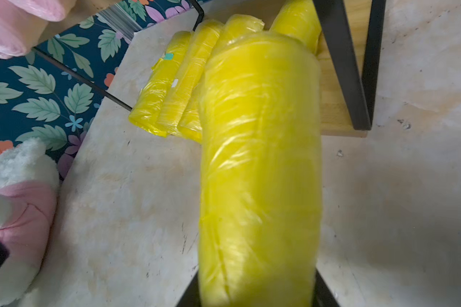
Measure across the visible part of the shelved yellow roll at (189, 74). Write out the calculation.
Real size ≈ 13.6 cm
Edge pixels: (168, 132), (209, 20)
Apparent size = √((209 - 168)² + (132 - 20)²) = 119 px
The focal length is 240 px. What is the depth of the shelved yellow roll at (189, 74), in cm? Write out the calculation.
Distance = focal length · real size / apparent size = 240 · 13.6 / 119 = 27.4 cm
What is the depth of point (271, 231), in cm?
6.8
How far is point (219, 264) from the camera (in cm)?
6.8
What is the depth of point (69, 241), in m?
0.358
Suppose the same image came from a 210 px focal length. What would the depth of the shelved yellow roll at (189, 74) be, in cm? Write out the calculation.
Distance = focal length · real size / apparent size = 210 · 13.6 / 119 = 24.0 cm
